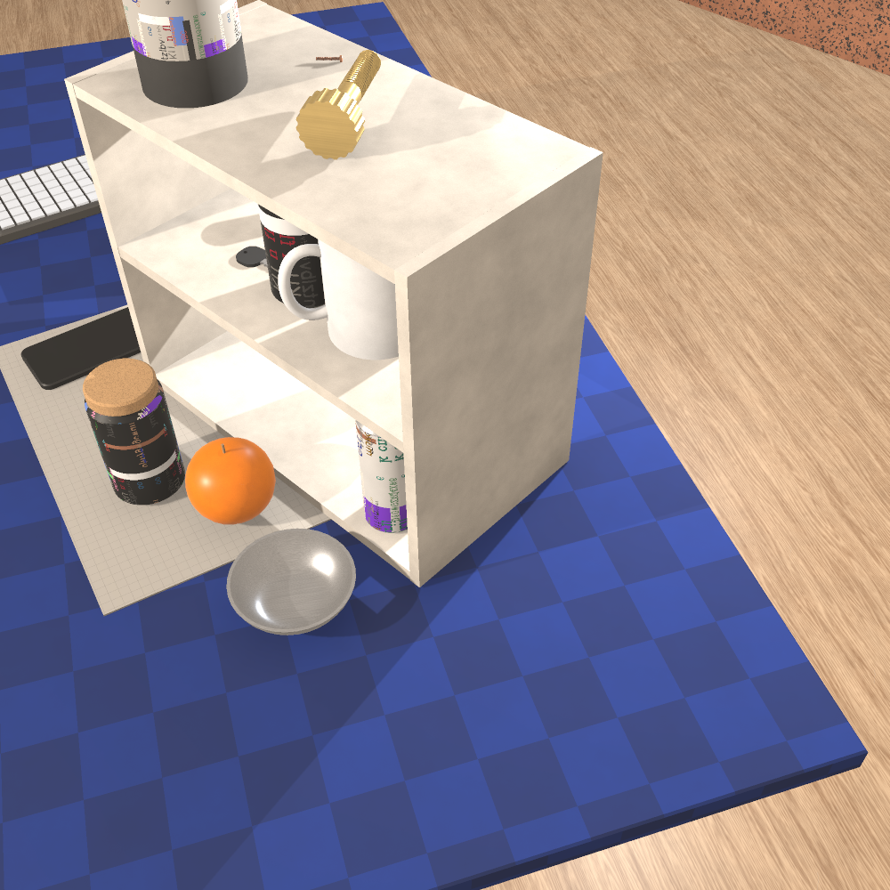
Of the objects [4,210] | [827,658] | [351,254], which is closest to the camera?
[351,254]

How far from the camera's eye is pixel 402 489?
0.93m

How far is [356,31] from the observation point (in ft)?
5.67

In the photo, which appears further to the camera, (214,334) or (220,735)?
(214,334)

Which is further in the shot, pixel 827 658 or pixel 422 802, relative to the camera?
pixel 827 658

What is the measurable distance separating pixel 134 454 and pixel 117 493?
0.07m

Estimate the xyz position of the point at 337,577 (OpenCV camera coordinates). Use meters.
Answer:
(-0.095, 0.118, 0.942)

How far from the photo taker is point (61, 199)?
1359 mm

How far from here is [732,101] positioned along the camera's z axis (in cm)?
292.4

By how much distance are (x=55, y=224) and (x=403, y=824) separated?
2.988ft

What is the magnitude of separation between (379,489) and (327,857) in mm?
305

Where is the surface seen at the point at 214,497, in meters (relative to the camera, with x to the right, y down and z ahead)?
(-0.207, 0.047, 0.949)

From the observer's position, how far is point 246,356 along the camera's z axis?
114.8cm

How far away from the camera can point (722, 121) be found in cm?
284.7

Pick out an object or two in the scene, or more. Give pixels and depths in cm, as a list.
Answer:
- jar (133, 431): 94.1 cm
- bolt (338, 111): 77.3 cm

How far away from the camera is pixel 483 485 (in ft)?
3.08

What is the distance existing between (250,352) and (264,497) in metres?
0.24

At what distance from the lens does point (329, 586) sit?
37.14 inches
